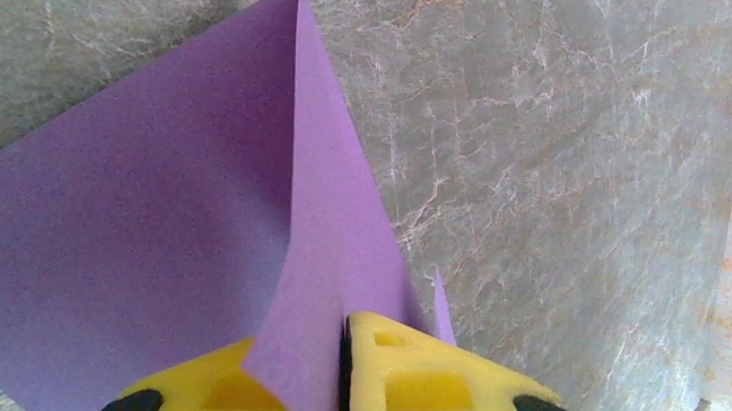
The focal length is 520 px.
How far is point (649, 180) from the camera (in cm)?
35.5
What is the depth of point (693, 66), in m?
0.39
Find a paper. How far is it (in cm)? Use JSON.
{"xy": [121, 243], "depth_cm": 10.5}
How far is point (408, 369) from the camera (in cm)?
7.1
